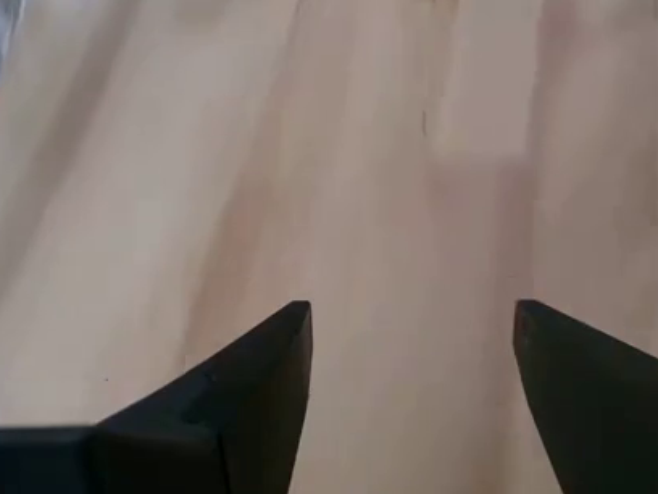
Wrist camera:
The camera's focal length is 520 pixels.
[request] depth of the surface at x=31, y=310
Report lengths in m. No need to be exact.
[reply] 0.27m
[request] Say which is more distant from the camera: the surface at x=215, y=154 or the surface at x=473, y=365.
[reply] the surface at x=215, y=154
[request] the surface at x=642, y=372 further than 0.11m from cam
[reply] no
[request] Could you estimate how far the surface at x=526, y=262 is from the camera in m? No need to be exact.
[reply] 0.20m
[request] What depth would a depth sensor at the camera report for the surface at x=244, y=149 in m? No need to be exact.
[reply] 0.27m
[request] Find out if the surface at x=328, y=26 is farther than 0.36m from the camera
[reply] no
